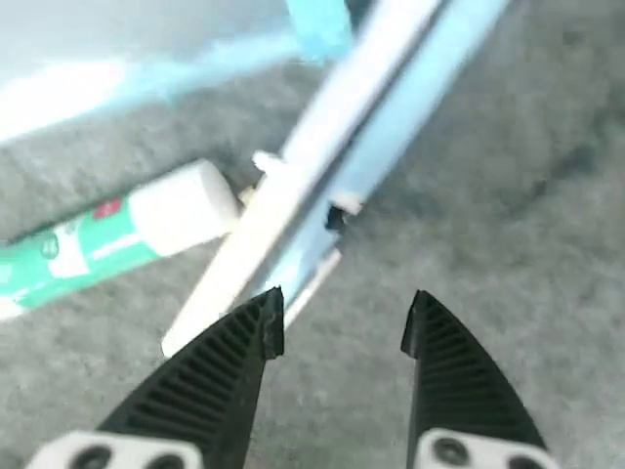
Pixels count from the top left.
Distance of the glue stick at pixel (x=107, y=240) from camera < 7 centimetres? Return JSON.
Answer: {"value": false}
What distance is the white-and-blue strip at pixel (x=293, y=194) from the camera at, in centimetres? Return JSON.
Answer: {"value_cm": 11.9}
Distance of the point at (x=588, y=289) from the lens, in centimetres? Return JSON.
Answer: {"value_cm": 14.2}
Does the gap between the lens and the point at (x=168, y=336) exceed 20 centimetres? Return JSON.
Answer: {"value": false}
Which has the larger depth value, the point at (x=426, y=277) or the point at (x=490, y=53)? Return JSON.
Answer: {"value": "point at (x=426, y=277)"}
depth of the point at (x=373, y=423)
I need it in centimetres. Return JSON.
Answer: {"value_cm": 17.3}
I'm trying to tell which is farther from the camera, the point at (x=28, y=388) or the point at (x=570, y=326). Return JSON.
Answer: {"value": "point at (x=28, y=388)"}
